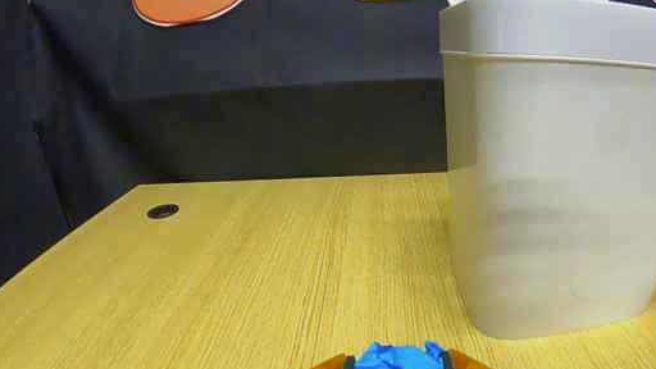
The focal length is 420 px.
[INFO] measured depth of the white bin near column 572, row 172: 212 mm
[INFO] sensor-to-pixel column 456, row 355 distance: 134 mm
[INFO] depth excess of pixel column 94, row 158 over pixel column 604, row 174: 543 mm
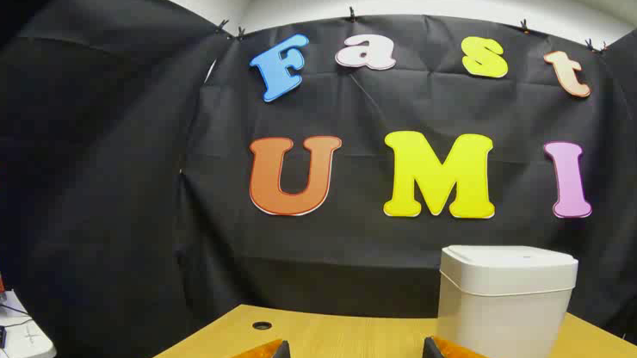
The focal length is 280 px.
[INFO] measured depth of the white garbage bin near column 505, row 305: 238 mm
[INFO] sensor-to-pixel column 361, row 46 distance: 927 mm
[INFO] depth excess of pixel column 277, row 269 over pixel column 297, row 330: 165 mm
